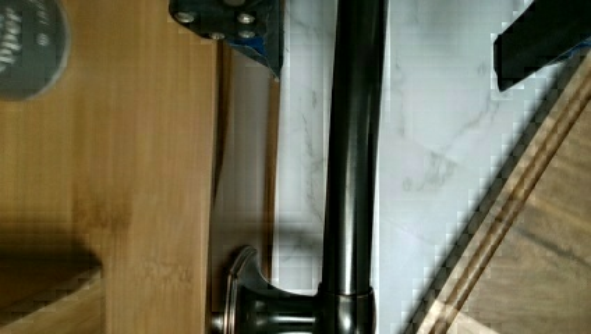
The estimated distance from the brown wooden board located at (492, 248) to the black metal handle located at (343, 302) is 10.6 cm.
